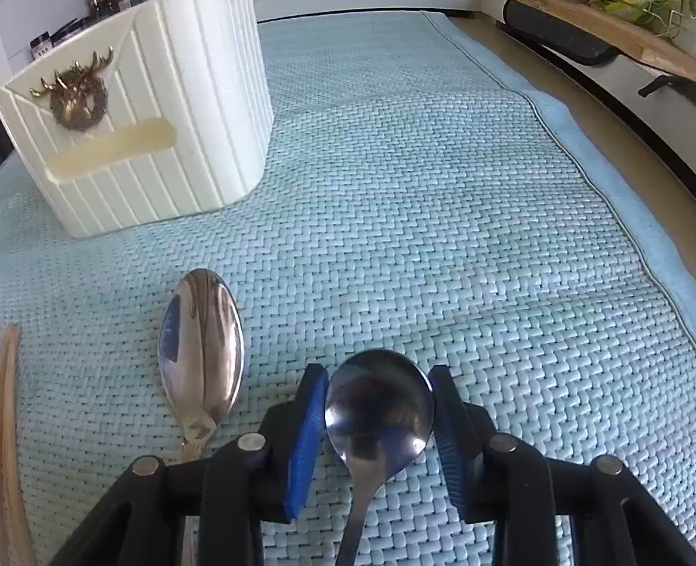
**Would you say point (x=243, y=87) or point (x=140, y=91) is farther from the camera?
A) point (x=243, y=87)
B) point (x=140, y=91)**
A)

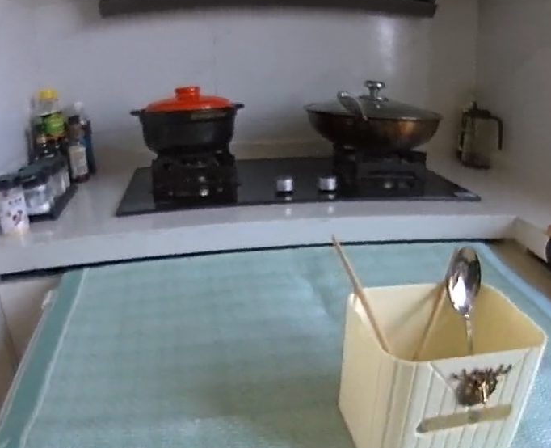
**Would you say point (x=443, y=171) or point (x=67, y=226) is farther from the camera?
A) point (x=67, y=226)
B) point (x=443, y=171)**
B)

